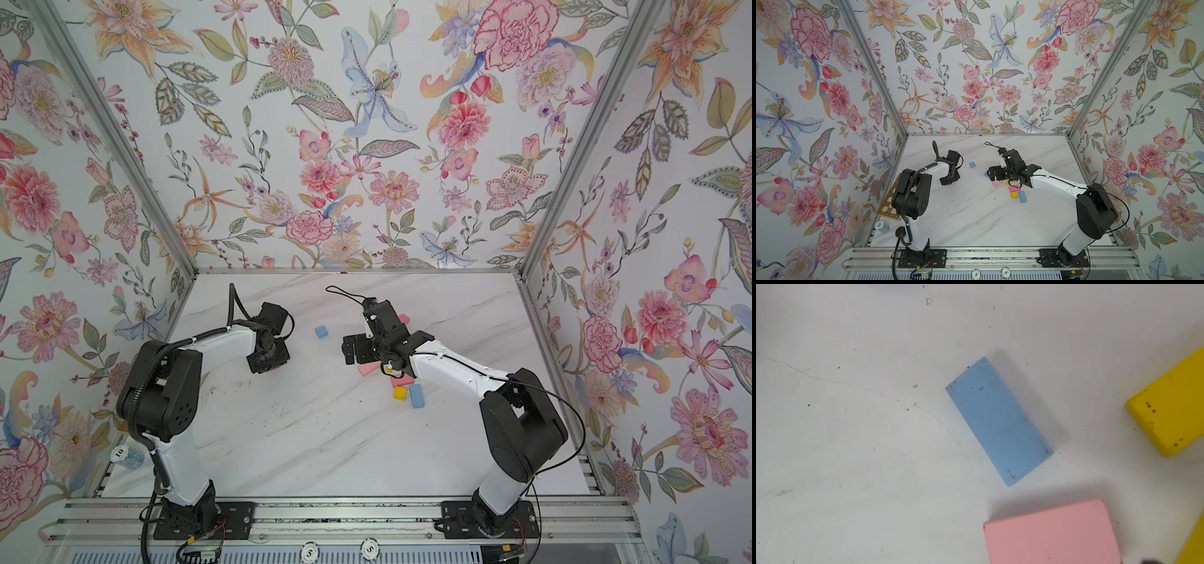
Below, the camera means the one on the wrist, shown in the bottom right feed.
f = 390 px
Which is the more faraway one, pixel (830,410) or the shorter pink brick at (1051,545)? pixel (830,410)
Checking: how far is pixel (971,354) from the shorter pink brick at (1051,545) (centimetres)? approximately 10.6 cm
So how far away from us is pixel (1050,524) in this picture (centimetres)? approximately 19.9 cm
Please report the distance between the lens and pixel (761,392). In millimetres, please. approximately 258 mm
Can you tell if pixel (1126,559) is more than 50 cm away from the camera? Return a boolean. false
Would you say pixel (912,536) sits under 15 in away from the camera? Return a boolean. true
